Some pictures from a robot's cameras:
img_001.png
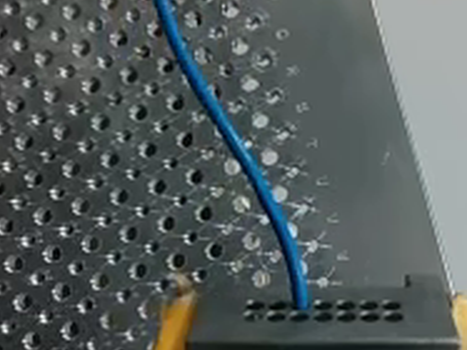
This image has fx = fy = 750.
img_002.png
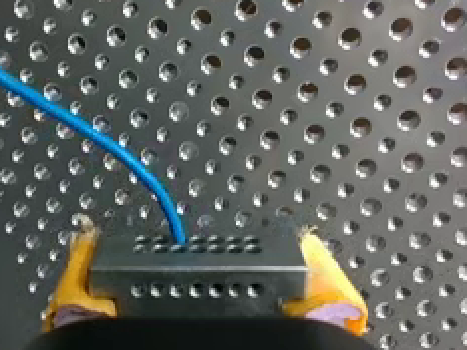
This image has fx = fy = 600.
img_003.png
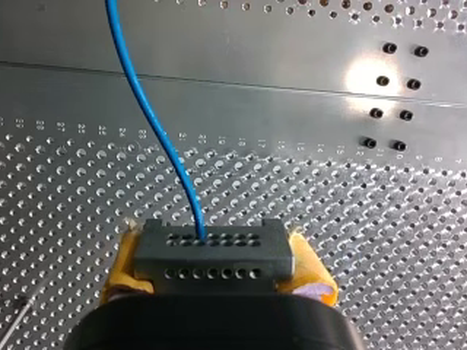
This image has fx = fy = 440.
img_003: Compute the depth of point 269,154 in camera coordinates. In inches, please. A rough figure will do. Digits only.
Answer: 18
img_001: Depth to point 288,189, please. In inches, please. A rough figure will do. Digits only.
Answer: 15
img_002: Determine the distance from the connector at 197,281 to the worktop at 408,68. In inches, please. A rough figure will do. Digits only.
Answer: 7
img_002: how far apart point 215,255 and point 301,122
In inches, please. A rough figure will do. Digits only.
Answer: 7
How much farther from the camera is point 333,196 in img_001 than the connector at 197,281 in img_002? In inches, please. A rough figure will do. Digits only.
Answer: 11
